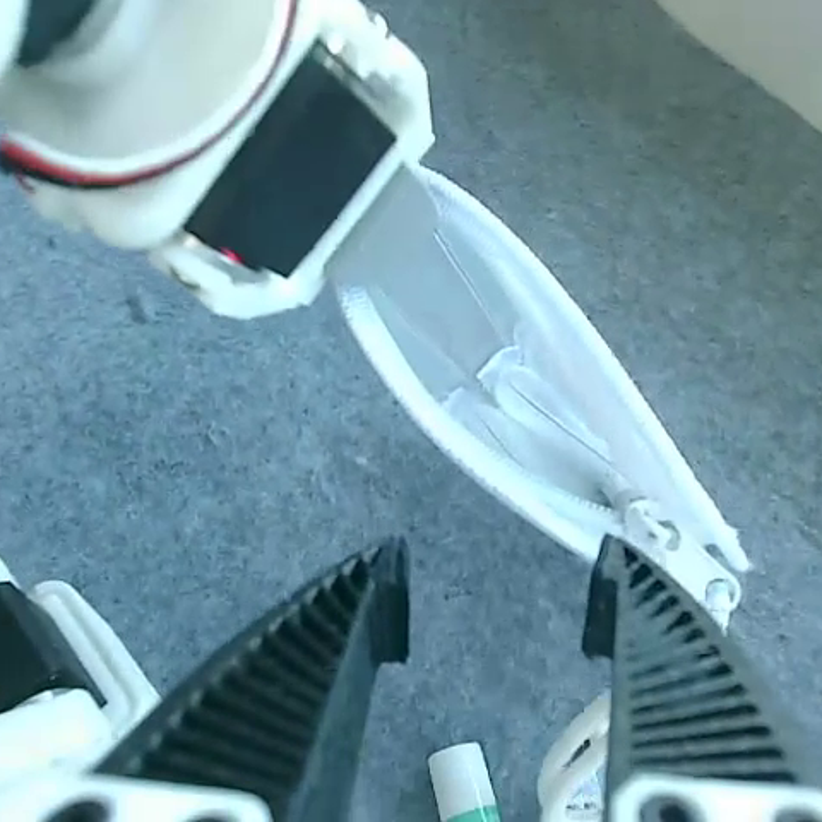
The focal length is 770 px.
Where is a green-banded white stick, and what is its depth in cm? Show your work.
Position in the image: (459, 780)
Endpoints: (433, 792), (490, 780)
Apparent span = √((490 − 433)² + (792 − 780)²) = 58 px
Actual span ≈ 2.0 cm
Depth = focal length × actual span ÷ apparent span = 770 × 2.0 ÷ 58 = 26.6 cm
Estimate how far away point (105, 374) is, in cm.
37.2
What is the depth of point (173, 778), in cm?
7.8
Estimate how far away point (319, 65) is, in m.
0.108
